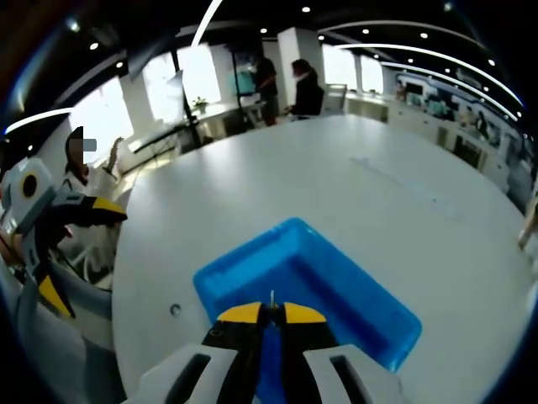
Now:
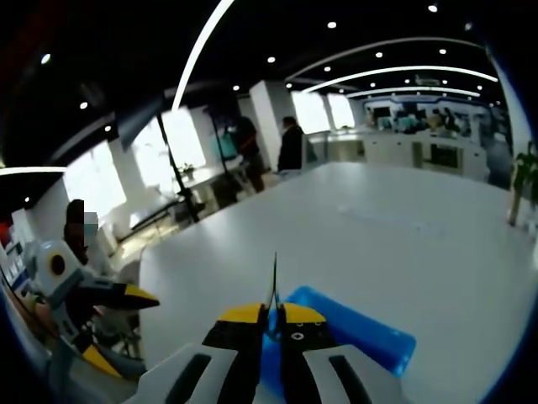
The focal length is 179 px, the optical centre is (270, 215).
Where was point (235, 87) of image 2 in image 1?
[263, 30]
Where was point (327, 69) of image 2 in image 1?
[365, 31]
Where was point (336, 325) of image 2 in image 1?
[330, 282]
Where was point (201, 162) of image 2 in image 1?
[216, 98]
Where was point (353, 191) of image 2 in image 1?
[371, 146]
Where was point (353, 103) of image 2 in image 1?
[386, 72]
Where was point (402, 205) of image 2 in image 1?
[420, 175]
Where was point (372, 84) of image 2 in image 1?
[410, 60]
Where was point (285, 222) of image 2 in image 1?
[292, 158]
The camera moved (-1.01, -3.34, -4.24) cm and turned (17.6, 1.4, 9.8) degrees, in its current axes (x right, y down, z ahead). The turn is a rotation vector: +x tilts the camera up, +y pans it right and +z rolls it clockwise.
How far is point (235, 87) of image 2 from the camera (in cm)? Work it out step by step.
Same point in image 1: (263, 30)
Lens distortion: too large to triangulate
Depth ≈ 338.1 cm
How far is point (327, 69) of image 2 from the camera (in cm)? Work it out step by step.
Same point in image 1: (365, 31)
Lens distortion: too large to triangulate
Depth ≈ 309.9 cm
